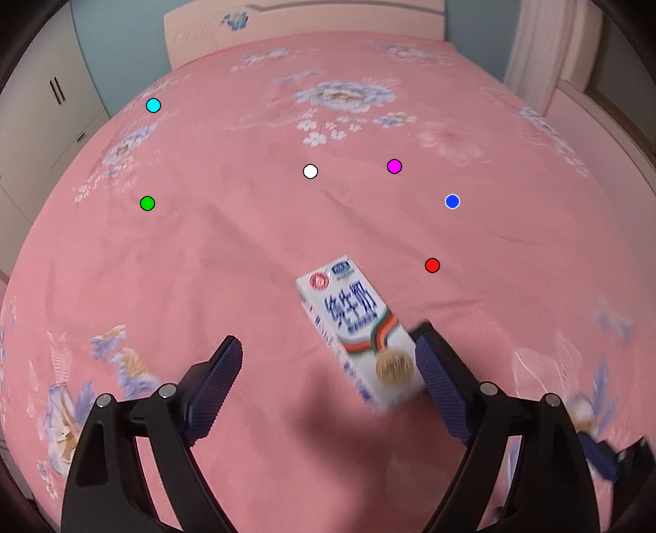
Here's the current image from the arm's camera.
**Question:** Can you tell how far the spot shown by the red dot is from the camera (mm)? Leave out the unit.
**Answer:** 232

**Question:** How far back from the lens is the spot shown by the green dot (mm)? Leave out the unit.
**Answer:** 312

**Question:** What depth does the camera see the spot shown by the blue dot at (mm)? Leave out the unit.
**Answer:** 276

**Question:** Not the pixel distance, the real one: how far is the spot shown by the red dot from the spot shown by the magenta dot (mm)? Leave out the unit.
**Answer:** 158

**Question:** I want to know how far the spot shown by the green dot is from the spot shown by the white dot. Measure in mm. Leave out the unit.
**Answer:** 266

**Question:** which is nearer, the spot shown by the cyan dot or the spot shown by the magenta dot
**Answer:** spot shown by the magenta dot

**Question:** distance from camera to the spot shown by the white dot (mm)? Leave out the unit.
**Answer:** 313

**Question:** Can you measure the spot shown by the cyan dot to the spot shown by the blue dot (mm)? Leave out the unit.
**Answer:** 1058

